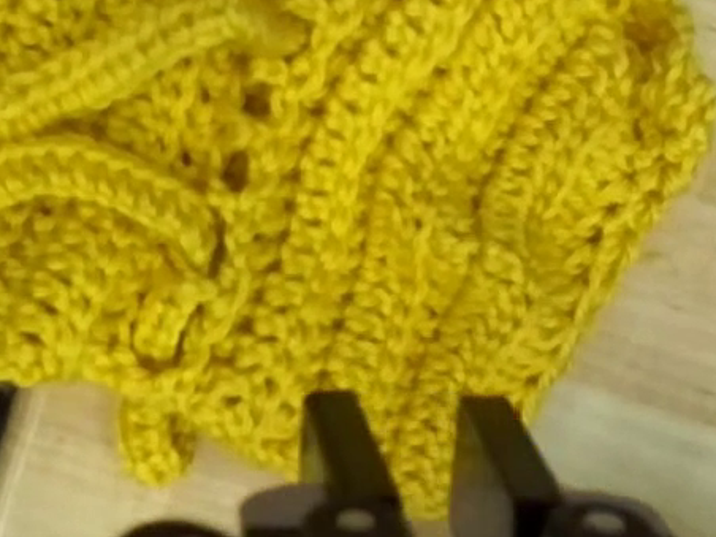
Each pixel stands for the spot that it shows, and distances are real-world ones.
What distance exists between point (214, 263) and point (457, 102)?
2.67 inches

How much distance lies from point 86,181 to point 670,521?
0.594 feet

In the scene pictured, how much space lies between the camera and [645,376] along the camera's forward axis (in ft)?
1.03

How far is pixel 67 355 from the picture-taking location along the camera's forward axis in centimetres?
25.1

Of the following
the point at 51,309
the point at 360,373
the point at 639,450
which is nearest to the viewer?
the point at 51,309

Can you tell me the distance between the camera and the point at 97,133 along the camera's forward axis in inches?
10.27

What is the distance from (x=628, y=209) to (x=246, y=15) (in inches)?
4.02

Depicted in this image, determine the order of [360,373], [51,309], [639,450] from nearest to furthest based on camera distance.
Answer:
[51,309], [360,373], [639,450]

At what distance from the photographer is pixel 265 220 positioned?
263mm

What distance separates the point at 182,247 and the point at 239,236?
0.043 ft

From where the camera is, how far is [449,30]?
0.869 feet

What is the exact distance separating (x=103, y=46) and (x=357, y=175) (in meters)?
0.07

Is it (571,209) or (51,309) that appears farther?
(571,209)

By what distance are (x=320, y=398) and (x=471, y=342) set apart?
0.12 meters

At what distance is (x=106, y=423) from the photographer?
0.28 metres

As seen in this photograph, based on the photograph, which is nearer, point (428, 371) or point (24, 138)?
point (24, 138)

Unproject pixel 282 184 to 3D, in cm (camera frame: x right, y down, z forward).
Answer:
(-1.8, -1.9, 26.7)

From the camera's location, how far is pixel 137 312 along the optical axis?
26.1 cm

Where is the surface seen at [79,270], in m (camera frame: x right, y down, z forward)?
(-0.061, 0.000, 0.250)

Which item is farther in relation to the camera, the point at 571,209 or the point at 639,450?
the point at 639,450

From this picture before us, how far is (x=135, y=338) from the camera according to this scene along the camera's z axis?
0.859 ft

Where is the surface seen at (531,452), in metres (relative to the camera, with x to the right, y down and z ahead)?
(0.022, 0.024, 0.152)

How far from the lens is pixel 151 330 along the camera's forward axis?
0.26 m
